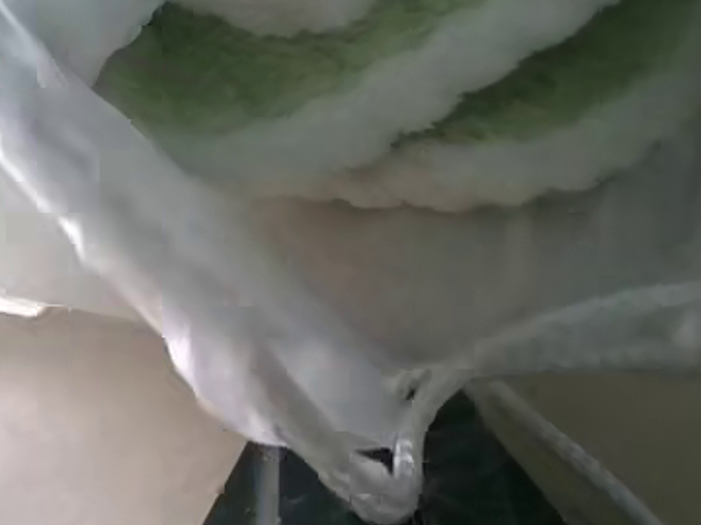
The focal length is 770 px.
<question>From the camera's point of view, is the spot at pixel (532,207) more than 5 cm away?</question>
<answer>Yep.</answer>
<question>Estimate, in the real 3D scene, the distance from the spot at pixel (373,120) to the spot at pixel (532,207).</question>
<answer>It comes to 2.8 cm.</answer>
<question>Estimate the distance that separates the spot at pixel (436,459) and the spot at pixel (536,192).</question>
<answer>Best guess: 5.1 cm.</answer>
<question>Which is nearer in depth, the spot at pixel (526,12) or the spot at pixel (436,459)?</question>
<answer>It's the spot at pixel (436,459).</answer>
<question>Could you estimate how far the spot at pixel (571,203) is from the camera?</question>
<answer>11.2 cm from the camera.</answer>
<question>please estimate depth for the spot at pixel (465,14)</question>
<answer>It's roughly 9.6 cm from the lens.</answer>
